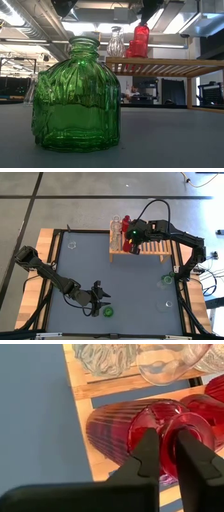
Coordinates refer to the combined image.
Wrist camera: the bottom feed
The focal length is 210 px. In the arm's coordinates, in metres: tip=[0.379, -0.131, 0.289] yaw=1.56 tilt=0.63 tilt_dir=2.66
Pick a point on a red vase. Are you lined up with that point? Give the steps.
Red vase: pixel (125, 435)
Going straight down, the gripper lands at: (98, 445)
Error right in the image ≈ -0.016 m, after correcting for the viewing angle (in raw pixels, the point is right of the landing spot)
Error up in the image ≈ 0.004 m
Image right, in the arm's axes = (cos(yaw), sin(yaw)) = (cos(1.56), sin(1.56)) = (0.011, 1.000)
Image up, in the arm's axes = (-sin(yaw), cos(yaw)) = (-1.000, 0.011)
Move = error right · image right + error up · image up = -0.016 · (0.011, 1.000) + 0.004 · (-1.000, 0.011) = (-0.004, -0.016) m
New position = tip + move = (0.379, -0.131) + (-0.004, -0.016) = (0.375, -0.147) m
Distance to move = √((-0.004)² + (-0.016)²) = 0.016 m
Lined up (within 0.02 m)? 0.016 < 0.02, so yes
